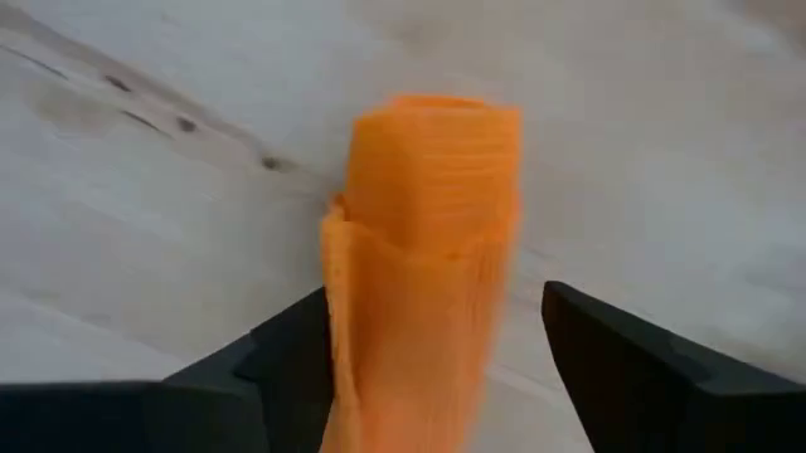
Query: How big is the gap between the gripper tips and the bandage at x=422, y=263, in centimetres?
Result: 2.2 cm.
